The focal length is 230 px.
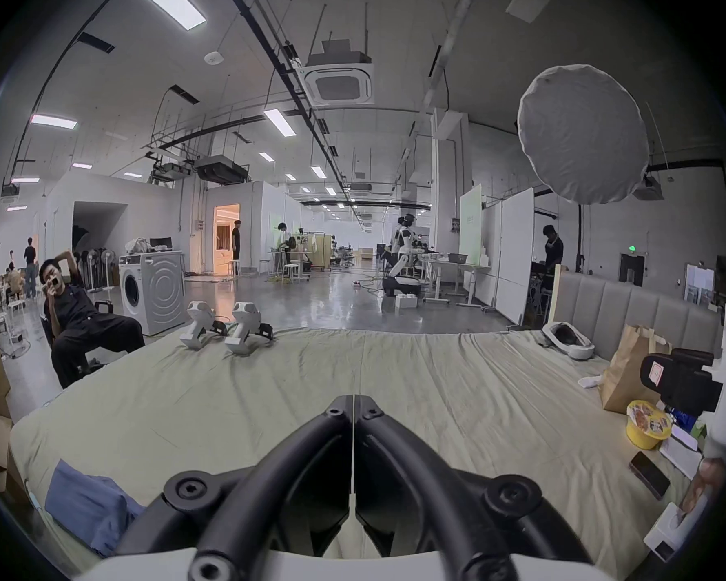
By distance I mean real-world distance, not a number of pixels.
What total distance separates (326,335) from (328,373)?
0.32 metres

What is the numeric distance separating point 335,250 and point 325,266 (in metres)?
0.61

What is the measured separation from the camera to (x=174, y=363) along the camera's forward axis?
1.932ft

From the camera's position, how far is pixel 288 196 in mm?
7176

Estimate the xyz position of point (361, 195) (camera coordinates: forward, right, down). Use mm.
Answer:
(7353, -19, -3173)

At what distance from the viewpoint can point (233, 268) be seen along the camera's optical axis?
6.03 m

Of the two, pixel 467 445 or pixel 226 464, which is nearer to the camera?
pixel 226 464

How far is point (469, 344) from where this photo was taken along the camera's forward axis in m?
0.91

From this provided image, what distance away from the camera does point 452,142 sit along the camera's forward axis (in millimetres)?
5294

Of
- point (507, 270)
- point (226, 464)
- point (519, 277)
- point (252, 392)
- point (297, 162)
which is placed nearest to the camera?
point (226, 464)

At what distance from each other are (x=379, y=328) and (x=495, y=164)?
259.79 inches

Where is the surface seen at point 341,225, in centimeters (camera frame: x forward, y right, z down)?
(716.4, -68.3, -207.1)

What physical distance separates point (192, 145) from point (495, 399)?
8385 mm

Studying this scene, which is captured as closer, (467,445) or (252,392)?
(467,445)

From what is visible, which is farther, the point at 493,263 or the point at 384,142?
the point at 384,142

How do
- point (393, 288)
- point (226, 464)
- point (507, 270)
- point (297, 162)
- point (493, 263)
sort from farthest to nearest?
point (297, 162), point (393, 288), point (493, 263), point (507, 270), point (226, 464)

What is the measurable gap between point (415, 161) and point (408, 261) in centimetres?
416.0

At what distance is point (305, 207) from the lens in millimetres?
7213

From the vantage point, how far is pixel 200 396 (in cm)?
45.9

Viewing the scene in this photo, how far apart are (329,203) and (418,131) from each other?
3.53 meters

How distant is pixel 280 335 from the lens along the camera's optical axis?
3.096 feet

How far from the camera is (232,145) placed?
5436 mm

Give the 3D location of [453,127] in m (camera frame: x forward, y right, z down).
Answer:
(3.638, 1.801, -3.231)
